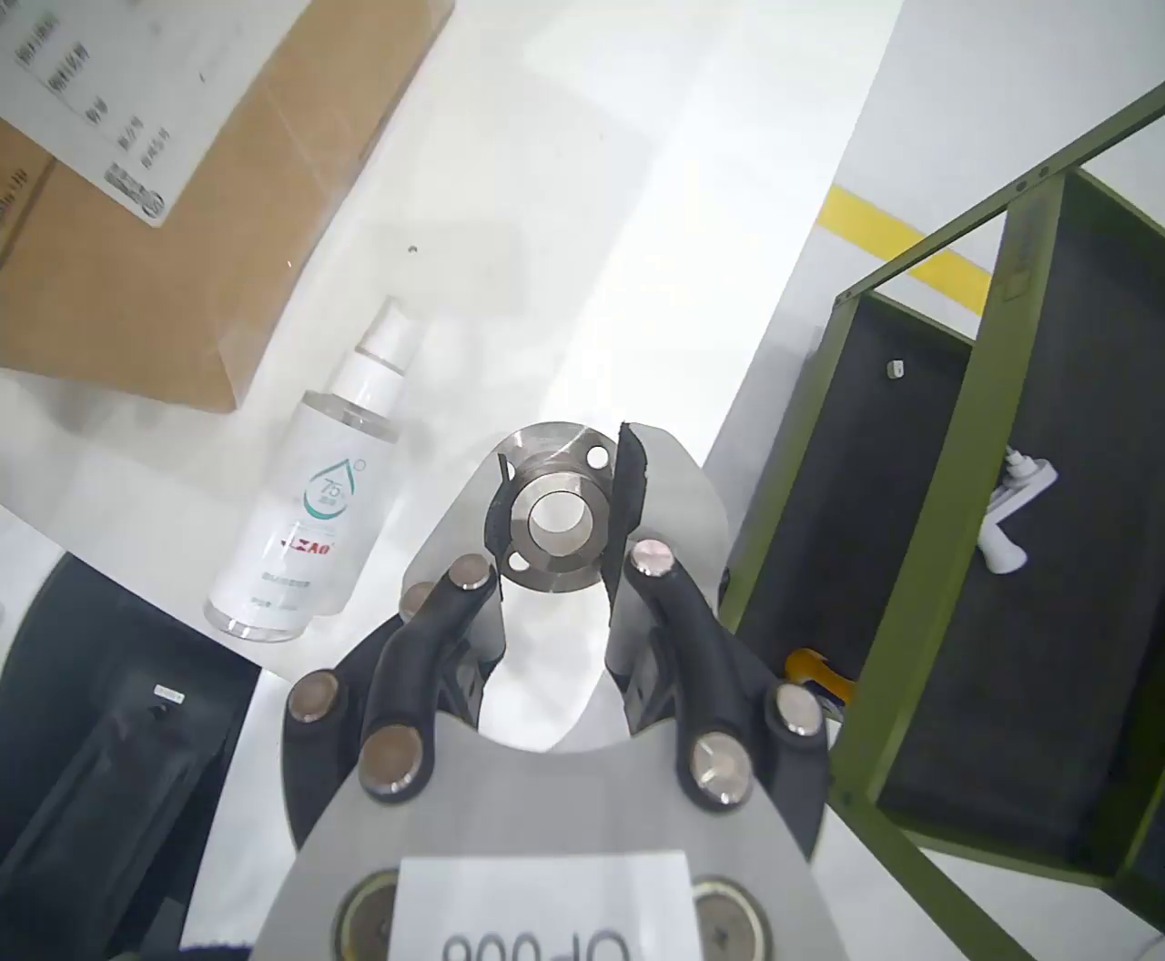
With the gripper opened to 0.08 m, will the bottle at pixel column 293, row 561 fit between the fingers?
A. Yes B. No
A. Yes
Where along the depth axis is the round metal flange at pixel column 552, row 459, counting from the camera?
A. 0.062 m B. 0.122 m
B. 0.122 m
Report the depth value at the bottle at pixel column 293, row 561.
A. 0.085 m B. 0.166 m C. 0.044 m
B. 0.166 m
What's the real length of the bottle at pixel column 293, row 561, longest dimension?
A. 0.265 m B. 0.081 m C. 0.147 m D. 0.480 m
C. 0.147 m
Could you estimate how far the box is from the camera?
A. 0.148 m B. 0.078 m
A. 0.148 m
